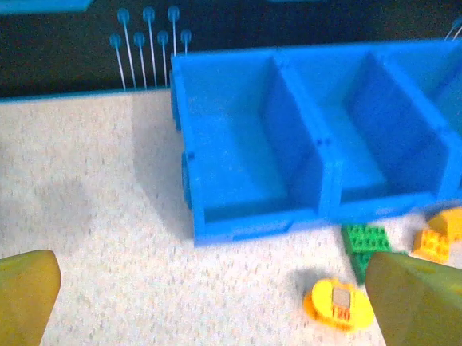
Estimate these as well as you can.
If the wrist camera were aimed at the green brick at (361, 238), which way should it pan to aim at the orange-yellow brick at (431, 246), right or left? Right.
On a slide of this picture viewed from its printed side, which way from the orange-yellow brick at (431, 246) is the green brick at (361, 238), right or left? Left.
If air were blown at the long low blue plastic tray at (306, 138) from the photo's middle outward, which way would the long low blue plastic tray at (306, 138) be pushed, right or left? Right.
